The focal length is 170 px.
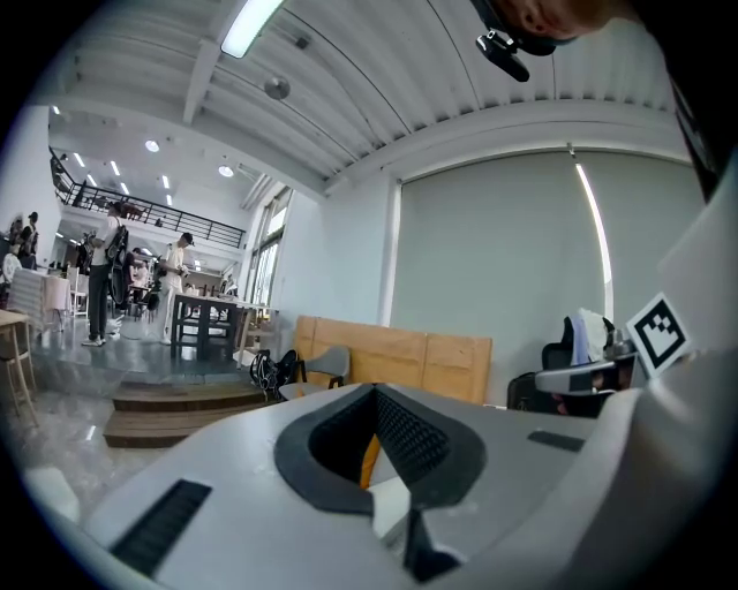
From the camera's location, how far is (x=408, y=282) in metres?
1.495

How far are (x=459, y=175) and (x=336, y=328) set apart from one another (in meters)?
1.857

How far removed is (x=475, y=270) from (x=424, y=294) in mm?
438

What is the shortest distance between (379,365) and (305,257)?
5.869 ft

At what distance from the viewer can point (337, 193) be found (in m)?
2.104

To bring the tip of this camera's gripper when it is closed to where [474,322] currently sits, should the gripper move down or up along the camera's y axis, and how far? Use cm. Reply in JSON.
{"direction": "down", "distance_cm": 13.5}

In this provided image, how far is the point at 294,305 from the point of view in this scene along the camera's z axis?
2272 millimetres

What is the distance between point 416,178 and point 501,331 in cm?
163.6

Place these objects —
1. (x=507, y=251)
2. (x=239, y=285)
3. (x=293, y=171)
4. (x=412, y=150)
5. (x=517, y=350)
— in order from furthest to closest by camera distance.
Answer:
(x=239, y=285) → (x=293, y=171) → (x=412, y=150) → (x=507, y=251) → (x=517, y=350)

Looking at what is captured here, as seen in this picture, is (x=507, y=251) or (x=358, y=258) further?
(x=358, y=258)

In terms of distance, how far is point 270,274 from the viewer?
3.828 m

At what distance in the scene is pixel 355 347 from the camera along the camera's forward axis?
4.754 feet

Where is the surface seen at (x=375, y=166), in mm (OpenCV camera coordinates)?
(37, -1442, 1670)

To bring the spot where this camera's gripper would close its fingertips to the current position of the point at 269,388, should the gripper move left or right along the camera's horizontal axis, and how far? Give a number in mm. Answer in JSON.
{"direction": "left", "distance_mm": 1016}

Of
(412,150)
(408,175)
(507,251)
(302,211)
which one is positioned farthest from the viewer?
(302,211)

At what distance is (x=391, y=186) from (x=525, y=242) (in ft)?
4.392

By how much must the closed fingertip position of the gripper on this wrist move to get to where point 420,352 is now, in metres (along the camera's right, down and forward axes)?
(0.320, 0.330, 1.016)

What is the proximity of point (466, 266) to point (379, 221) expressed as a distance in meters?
0.874

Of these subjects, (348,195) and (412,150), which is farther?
(348,195)

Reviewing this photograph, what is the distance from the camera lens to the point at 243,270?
4.935 m

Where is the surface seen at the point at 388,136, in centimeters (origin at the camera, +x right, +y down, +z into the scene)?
(16.6, -166.1, 142.7)

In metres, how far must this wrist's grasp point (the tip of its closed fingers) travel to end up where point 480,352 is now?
1.057

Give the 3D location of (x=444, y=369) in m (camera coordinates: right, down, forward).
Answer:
(0.461, 0.469, 1.010)

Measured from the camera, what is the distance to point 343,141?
4.979ft

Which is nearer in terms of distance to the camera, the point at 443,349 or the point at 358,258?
the point at 443,349

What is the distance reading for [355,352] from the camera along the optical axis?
1.441 metres

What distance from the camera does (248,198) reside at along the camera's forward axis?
4.941 m
